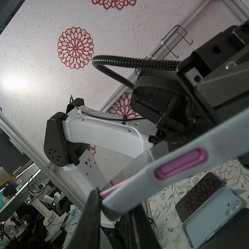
| gripper tip distance to the purple side button near column 181, row 164 (inches) | 1.9 |
